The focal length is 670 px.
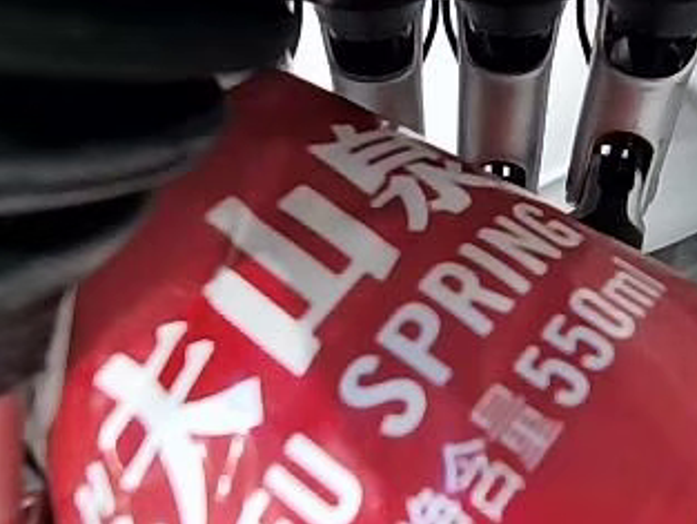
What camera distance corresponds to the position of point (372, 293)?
7.5 centimetres

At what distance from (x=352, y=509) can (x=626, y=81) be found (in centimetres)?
9.4

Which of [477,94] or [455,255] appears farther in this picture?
[477,94]

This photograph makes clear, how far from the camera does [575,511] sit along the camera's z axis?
0.061 m

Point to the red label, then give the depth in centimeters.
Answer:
(406,500), 6.4 centimeters

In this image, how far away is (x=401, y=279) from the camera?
0.075 m

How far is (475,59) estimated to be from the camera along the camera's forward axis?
133 mm

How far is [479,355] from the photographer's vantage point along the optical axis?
0.227 ft

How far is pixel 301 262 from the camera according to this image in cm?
7.8

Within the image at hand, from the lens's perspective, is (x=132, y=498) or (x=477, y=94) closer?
(x=132, y=498)

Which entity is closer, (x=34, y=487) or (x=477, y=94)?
(x=34, y=487)

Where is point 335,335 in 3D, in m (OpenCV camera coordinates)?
(-0.001, 0.008, 0.073)

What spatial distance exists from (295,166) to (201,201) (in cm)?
1.2

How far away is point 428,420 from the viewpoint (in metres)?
0.067

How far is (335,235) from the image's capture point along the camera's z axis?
79mm

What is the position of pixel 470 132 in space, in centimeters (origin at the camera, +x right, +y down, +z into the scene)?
(2.8, -3.0, 15.1)

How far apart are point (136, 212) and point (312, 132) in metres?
0.028

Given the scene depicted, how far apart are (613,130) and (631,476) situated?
8.7 centimetres
